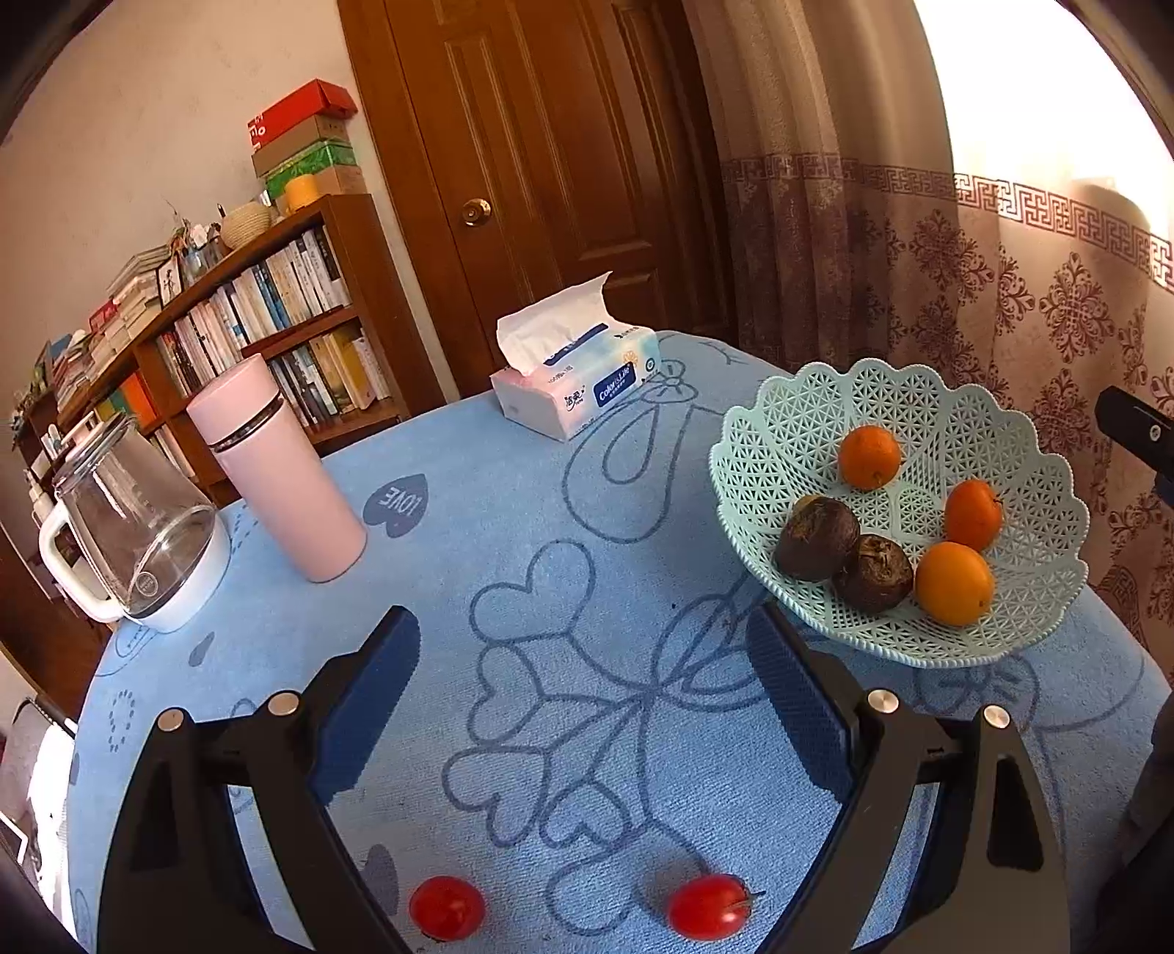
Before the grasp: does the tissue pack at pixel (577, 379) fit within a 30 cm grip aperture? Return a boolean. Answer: true
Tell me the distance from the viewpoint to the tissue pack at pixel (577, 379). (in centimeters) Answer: 34.5 cm
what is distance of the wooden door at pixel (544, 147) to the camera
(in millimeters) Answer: 865 mm
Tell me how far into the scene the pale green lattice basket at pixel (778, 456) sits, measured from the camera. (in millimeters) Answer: 254 mm
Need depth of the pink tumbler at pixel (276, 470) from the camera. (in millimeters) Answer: 242 mm
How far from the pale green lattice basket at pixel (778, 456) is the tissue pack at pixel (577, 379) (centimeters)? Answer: 16.6 cm
